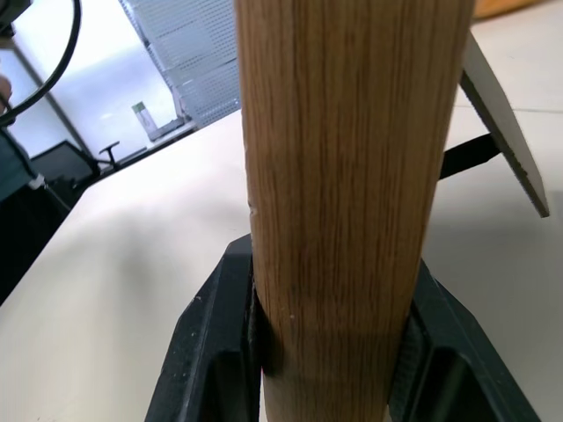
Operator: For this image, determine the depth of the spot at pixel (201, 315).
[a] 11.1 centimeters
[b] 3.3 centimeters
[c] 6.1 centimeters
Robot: c
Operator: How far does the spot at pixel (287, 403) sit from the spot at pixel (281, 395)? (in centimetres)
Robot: 0.2 centimeters
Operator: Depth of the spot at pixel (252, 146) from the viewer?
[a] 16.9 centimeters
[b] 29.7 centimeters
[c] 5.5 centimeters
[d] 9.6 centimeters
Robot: c
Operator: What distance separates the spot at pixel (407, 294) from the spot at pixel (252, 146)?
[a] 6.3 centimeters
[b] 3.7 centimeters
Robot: b
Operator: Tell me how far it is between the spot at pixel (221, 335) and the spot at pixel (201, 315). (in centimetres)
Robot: 0.6 centimeters
